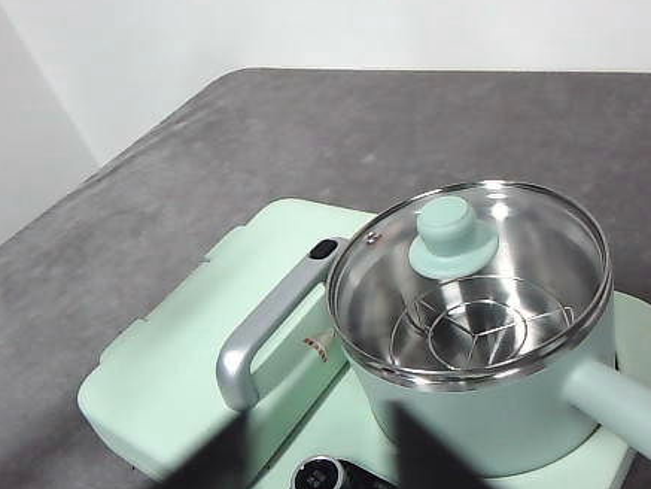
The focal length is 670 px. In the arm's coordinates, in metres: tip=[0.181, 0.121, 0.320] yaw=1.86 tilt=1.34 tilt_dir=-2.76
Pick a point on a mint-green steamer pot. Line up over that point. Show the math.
Mint-green steamer pot: at (470, 297)
Going straight down, the gripper lands: below the image
Gap right in the image ≈ 0.033 m
Gap up in the image ≈ 0.235 m
Image right, in the arm's axes = (cos(yaw), sin(yaw)) = (cos(1.86), sin(1.86)) = (-0.285, 0.958)
Image up, in the arm's axes = (-sin(yaw), cos(yaw)) = (-0.958, -0.285)
Move = gap right × image right + gap up × image up = 0.033 × (-0.285, 0.958) + 0.235 × (-0.958, -0.285) = (-0.235, -0.035) m
Goal = tip + move = (0.181, 0.121) + (-0.235, -0.035) = (-0.054, 0.086) m
Length of the move = √((-0.235)² + (-0.035)²) = 0.238 m
Lined up before the move (within 0.02 m)? 0.238 ≥ 0.02, so no
